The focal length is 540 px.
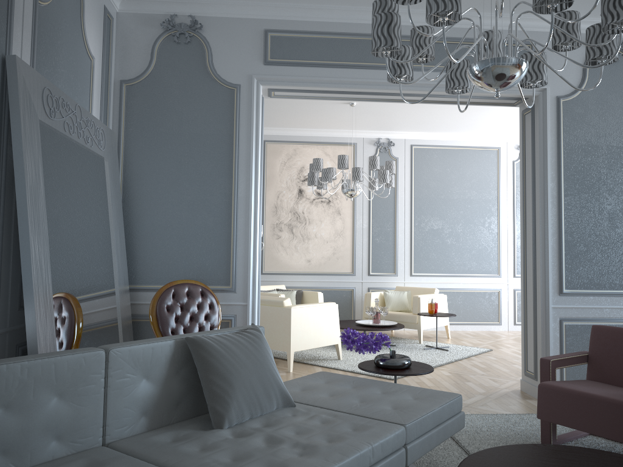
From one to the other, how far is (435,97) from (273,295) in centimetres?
318

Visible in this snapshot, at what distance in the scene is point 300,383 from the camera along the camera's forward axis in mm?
2646

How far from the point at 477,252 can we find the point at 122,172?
5.35 m

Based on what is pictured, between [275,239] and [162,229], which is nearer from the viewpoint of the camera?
[162,229]

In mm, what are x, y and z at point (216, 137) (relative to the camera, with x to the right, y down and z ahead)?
(-659, -598, 3733)

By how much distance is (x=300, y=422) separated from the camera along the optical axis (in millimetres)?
2016

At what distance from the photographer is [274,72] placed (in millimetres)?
3788

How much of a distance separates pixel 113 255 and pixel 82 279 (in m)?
0.58

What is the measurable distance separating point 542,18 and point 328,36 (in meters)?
1.97

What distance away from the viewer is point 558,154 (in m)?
3.89

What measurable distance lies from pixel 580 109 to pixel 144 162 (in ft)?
10.3

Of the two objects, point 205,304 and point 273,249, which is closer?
point 205,304

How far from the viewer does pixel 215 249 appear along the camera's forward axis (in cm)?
369

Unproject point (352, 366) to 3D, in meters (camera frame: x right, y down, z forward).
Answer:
(0.37, 1.28, 4.82)

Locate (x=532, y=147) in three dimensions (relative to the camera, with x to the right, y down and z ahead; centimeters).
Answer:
(163, -57, 399)

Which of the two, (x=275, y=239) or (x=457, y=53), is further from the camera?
(x=275, y=239)

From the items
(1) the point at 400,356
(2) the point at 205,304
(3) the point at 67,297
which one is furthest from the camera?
(2) the point at 205,304

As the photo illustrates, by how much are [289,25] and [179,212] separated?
1.53 meters

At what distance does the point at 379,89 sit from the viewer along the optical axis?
12.6 feet

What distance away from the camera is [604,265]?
3874mm

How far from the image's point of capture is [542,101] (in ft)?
12.9

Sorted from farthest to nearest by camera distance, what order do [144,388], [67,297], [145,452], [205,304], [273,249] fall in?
[273,249] > [205,304] > [67,297] > [144,388] > [145,452]

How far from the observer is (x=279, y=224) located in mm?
7370
